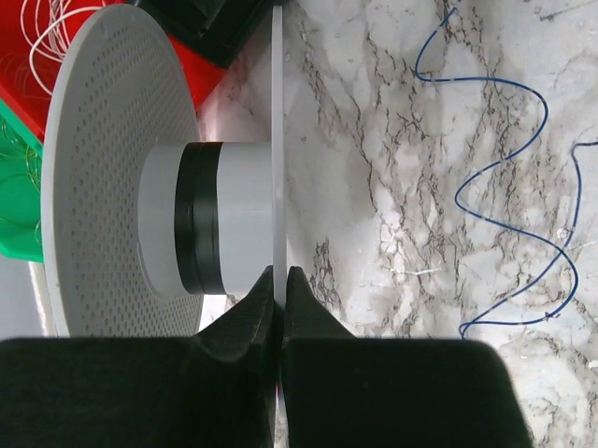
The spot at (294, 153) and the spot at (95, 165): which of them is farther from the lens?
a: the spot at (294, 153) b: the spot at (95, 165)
a
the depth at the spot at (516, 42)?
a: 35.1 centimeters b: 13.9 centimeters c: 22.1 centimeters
c
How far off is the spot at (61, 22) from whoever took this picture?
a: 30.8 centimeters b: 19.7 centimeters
a
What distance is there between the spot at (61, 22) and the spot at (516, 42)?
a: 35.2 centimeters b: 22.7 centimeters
a
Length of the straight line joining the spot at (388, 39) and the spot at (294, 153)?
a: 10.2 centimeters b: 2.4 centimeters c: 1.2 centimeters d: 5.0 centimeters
a
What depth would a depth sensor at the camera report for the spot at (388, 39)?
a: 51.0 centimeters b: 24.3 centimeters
b
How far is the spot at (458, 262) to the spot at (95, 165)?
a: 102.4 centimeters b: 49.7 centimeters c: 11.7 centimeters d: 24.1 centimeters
d
